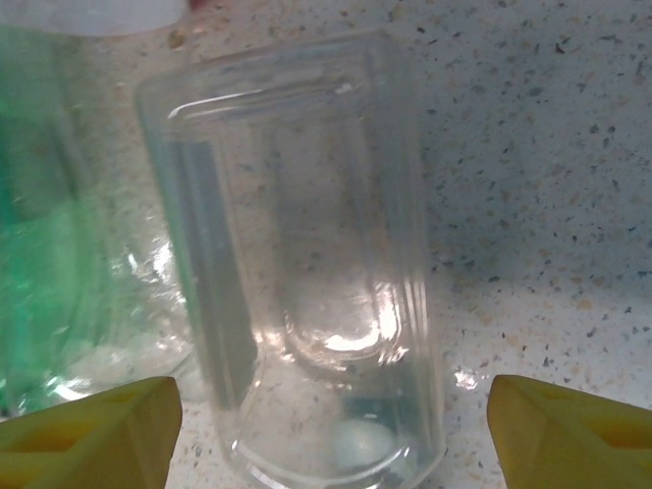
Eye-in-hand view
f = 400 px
Query: Can you tell how far the surface at <132, 155> is from the camera (cm)?
Result: 14.2
Query: What is the depth value of the surface at <165, 225> (cm)?
Result: 14.5
Query: Is the surface at <411, 51> located more distant from the camera compared to the surface at <314, 403>? (Y/N)
Result: N
Query: What's the z-distance of the surface at <134, 357> from the camera (cm)?
Result: 15.9
Query: What's the range from the camera to the surface at <264, 313> (cm)?
Result: 14.6
Query: What's the camera depth reading for the surface at <385, 304> (cm)?
Result: 13.8
Query: The surface at <132, 155> to the surface at <385, 304>, how far (cm)?
Result: 10.4
